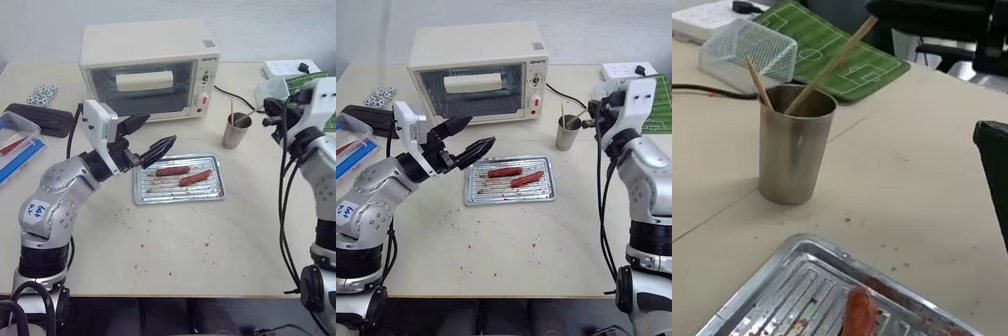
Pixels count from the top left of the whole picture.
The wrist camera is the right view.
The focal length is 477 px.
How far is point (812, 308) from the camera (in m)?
0.285
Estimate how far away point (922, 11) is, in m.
0.269
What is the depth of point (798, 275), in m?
0.313
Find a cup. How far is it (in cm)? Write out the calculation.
Position in the image: (794, 141)
Edges: (771, 201), (798, 107)
Size in the image = √((798 - 771)² + (201 - 107)²) = 98 px
Actual size ≈ 8.1 cm
Distance from the camera = focal length × actual size / size in the image = 477 × 8.1 / 98 = 39.4 cm
